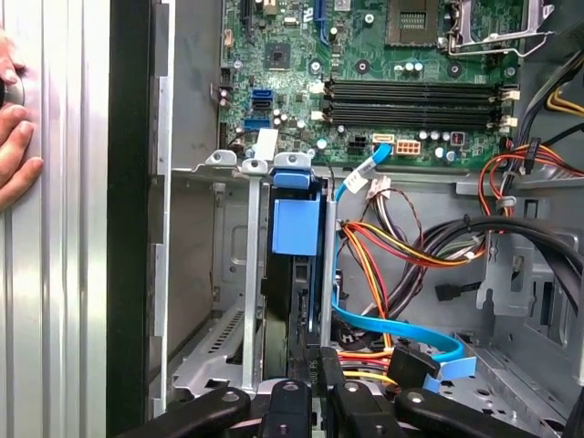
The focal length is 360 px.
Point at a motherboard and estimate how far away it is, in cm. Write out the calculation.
Location: (351, 77)
Endpoints: (218, 85), (516, 85)
Size in pixels = 516 - 218 = 298 px
Actual size ≈ 24.1 cm
Distance from the camera = focal length * actual size / size in pixels = 360 * 24.1 / 298 = 29.1 cm
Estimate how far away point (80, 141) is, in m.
0.346
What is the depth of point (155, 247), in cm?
16.9
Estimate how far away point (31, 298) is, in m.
0.361
